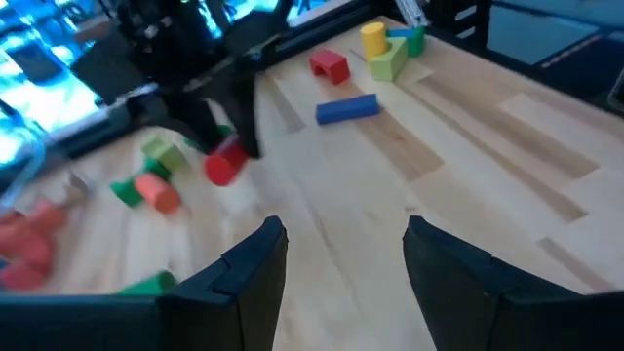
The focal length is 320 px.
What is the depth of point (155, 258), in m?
0.319
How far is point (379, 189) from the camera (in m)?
0.296
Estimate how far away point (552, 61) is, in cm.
155.0
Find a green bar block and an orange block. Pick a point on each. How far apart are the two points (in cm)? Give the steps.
Green bar block: pixel (124, 189), depth ≈ 37.5 cm
Orange block: pixel (159, 193), depth ≈ 34.8 cm
Difference in the image plane ≈ 5.6 cm
Depth difference = 37.5 - 34.8 = 2.7 cm
Total distance = sqrt(difference in the image plane^2 + depth difference^2) = sqrt(5.6^2 + 2.7^2) = 6.2 cm
